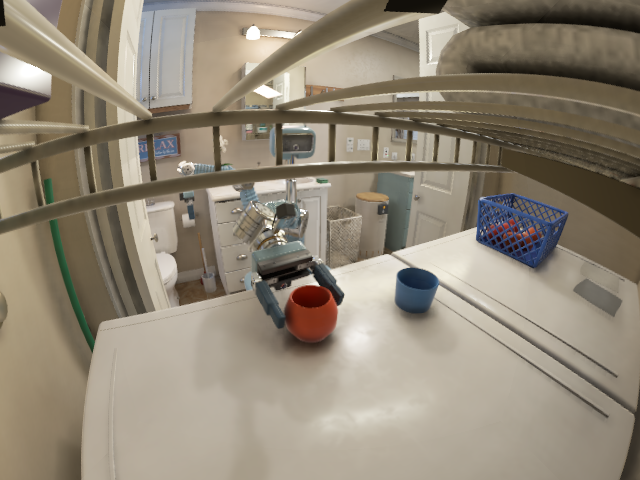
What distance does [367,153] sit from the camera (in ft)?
9.120

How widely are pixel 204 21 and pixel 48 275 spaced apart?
2.223m

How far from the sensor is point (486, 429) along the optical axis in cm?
22.4

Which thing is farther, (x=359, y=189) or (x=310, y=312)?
(x=359, y=189)

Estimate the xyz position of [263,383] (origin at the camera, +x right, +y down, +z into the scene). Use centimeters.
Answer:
(-7.4, 18.8, 31.1)

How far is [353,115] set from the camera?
0.109 meters

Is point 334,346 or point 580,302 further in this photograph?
point 580,302

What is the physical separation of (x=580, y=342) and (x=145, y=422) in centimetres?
72.3

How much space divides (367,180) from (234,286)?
1.824 meters

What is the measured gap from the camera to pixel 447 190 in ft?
4.429

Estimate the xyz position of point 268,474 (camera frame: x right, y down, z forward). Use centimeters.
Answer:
(-5.2, 23.9, 19.5)

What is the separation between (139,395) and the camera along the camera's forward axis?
10.15 inches

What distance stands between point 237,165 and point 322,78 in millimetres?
1157

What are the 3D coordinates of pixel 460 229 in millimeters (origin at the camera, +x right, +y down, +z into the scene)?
(758, -57, 1308)

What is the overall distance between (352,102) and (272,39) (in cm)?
102.6

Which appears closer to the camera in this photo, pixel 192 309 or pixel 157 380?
pixel 157 380

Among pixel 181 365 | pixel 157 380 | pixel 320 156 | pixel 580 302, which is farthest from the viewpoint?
pixel 320 156

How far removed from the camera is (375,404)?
283 millimetres

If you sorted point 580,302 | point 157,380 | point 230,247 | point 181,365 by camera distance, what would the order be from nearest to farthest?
point 157,380 < point 181,365 < point 580,302 < point 230,247

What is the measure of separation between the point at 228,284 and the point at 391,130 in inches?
93.28

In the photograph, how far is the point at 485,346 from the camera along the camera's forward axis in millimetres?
357

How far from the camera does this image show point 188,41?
1.338m

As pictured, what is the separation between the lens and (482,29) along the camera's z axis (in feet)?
0.246
